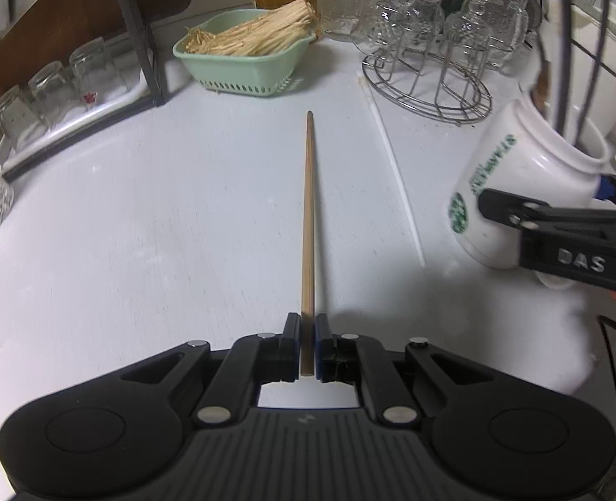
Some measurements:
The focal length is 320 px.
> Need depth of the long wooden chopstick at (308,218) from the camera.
22.7 cm
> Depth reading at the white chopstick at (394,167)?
26.3 cm
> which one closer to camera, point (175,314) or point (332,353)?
Point (332,353)
